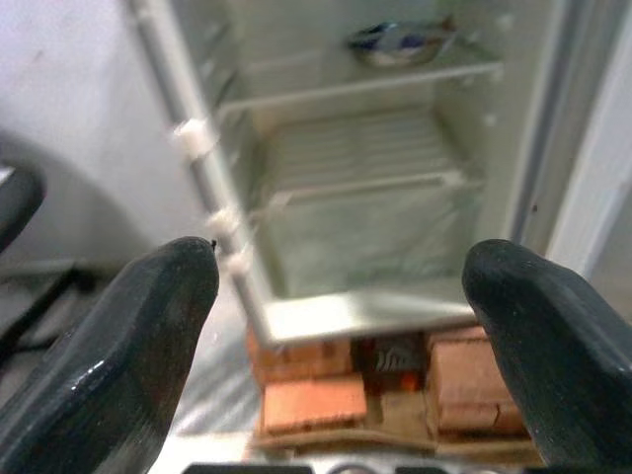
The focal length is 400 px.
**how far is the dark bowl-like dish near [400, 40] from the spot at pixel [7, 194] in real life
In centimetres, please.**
81.2 cm.

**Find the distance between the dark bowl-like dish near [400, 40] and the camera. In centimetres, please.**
54.6 cm.

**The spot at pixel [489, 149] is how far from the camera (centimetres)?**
59.3 cm.

